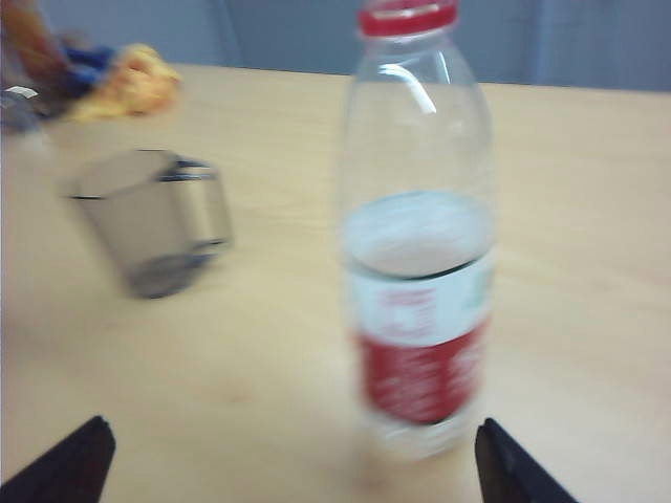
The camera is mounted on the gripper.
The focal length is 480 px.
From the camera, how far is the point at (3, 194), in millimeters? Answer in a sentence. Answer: The point at (3, 194) is at a depth of 626 mm.
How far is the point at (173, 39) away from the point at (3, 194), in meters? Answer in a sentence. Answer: A string stretched from the point at (173, 39) to the point at (3, 194) would measure 1.418 m.
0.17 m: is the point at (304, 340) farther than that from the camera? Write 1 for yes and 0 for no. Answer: 1
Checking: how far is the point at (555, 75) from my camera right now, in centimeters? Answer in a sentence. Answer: In this image, the depth of the point at (555, 75) is roughly 167.3 cm.
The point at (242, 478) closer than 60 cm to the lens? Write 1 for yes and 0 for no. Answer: 1
